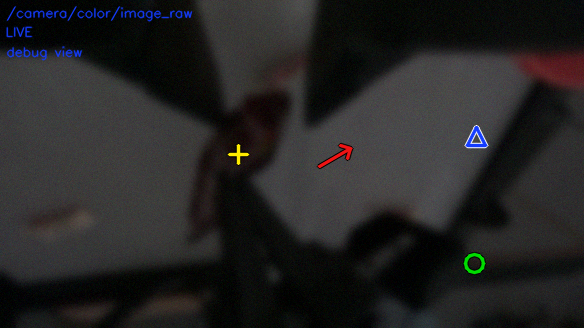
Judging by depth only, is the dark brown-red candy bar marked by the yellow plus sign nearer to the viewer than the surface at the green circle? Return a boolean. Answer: True
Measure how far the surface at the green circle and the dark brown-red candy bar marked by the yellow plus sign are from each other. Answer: 291.1 cm.
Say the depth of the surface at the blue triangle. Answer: 40.3 cm.
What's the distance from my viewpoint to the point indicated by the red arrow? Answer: 39.0 cm.
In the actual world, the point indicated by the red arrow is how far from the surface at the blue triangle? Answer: 17.8 cm.
